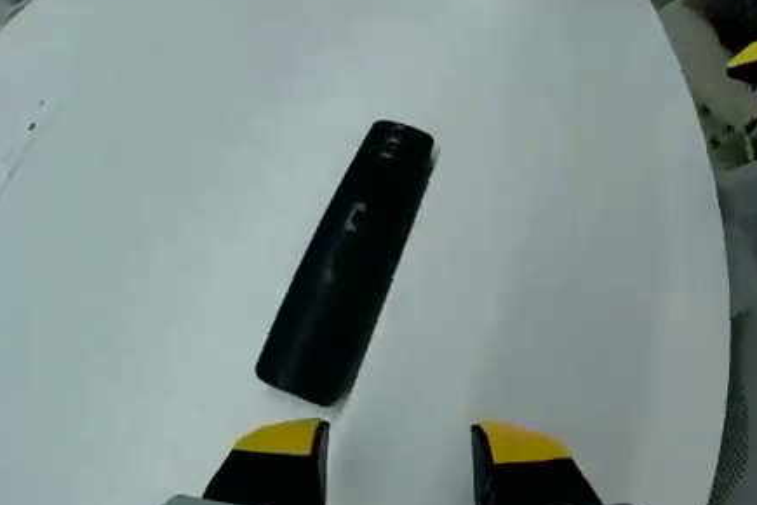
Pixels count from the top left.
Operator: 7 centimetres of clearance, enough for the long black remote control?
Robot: Yes
